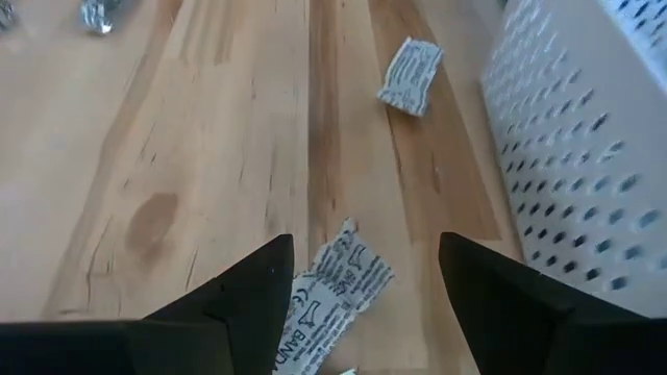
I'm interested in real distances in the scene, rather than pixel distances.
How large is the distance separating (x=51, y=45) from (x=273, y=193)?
0.17m

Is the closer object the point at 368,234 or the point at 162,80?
the point at 368,234

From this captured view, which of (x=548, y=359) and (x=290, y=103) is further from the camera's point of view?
(x=290, y=103)

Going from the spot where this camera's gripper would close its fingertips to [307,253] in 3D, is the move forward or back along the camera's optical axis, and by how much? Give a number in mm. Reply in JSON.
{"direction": "forward", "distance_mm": 30}

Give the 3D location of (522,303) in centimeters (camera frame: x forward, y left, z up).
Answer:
(6.6, -3.6, -2.3)

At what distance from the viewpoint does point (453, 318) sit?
130mm

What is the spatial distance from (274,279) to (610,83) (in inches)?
4.27

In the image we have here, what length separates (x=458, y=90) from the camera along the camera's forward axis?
0.21 meters

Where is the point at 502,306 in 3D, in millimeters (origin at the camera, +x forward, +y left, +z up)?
(73, -35, -26)

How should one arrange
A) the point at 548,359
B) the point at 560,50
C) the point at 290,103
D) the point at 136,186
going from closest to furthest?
1. the point at 548,359
2. the point at 560,50
3. the point at 136,186
4. the point at 290,103

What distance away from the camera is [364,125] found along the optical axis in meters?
0.18

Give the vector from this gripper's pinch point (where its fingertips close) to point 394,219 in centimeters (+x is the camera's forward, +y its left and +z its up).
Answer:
(4.3, -1.4, 0.4)

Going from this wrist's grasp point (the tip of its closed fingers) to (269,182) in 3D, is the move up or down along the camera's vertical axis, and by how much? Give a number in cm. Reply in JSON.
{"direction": "up", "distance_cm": 2.0}

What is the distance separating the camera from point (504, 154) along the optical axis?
0.17 meters

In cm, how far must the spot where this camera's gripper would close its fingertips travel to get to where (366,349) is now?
4.2

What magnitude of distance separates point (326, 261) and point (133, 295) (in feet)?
0.24

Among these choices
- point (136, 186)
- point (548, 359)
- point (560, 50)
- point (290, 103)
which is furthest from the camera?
point (290, 103)

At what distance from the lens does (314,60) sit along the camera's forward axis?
0.689 feet

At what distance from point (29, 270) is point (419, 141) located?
0.583 ft

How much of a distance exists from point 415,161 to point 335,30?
11.8 cm

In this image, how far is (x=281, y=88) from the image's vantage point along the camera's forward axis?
194 millimetres

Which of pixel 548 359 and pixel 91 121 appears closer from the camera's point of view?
pixel 548 359

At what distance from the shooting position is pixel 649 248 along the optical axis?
81 mm

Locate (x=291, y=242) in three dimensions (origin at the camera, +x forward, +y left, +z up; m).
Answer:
(0.101, 0.014, -0.017)

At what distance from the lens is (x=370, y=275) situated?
120 mm

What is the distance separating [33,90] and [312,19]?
0.550 ft

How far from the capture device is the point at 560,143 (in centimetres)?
12.0
